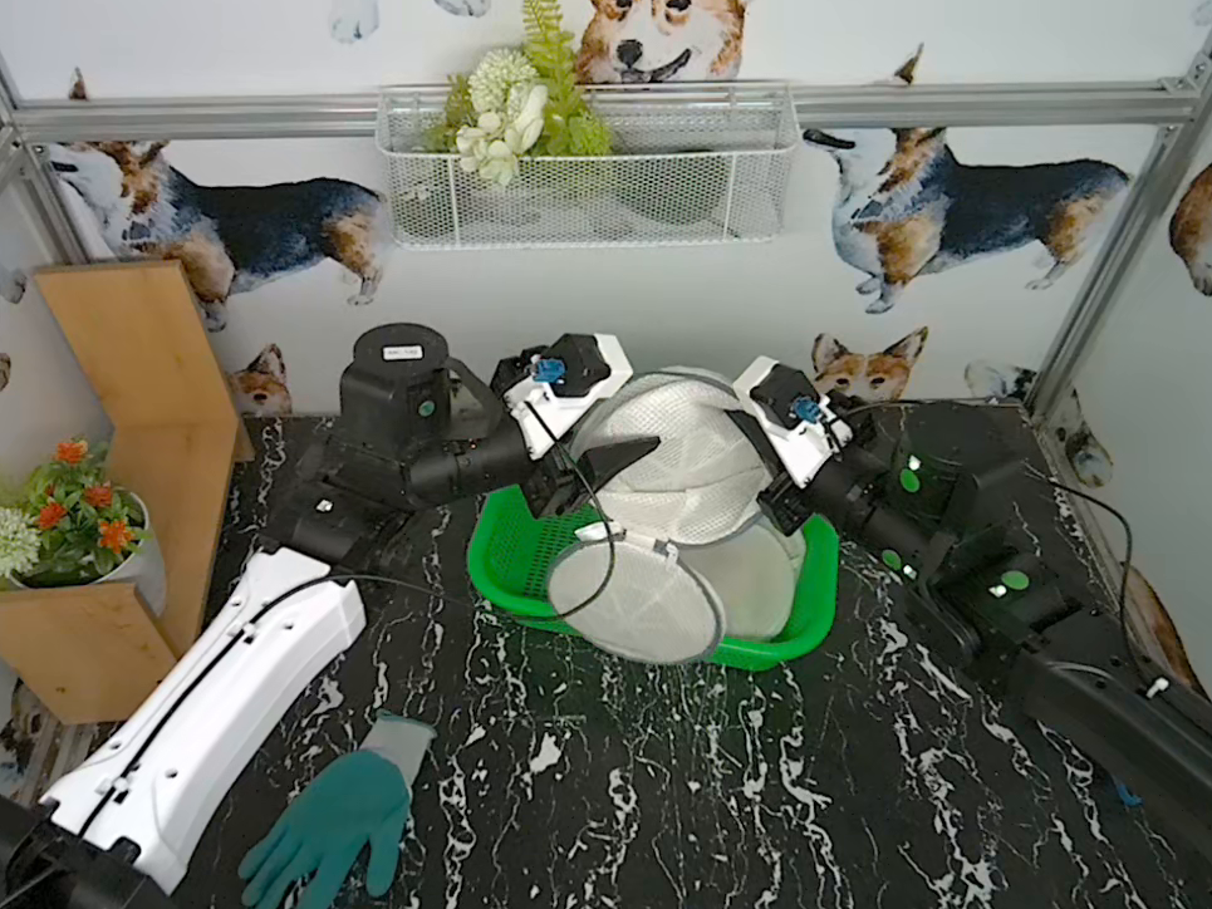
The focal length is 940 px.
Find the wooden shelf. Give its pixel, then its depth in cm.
(147, 353), 105.0 cm
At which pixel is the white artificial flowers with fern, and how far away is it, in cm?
(511, 107), 80.7 cm
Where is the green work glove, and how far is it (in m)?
(348, 801), 0.911 m
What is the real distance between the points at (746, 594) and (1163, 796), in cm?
53.5
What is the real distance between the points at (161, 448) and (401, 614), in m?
0.357
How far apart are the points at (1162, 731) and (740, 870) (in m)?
0.464
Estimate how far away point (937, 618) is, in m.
0.571
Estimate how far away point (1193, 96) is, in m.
0.932
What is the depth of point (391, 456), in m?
0.557
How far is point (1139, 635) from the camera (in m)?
1.079
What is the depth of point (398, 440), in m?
0.558
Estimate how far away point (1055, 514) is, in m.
1.133
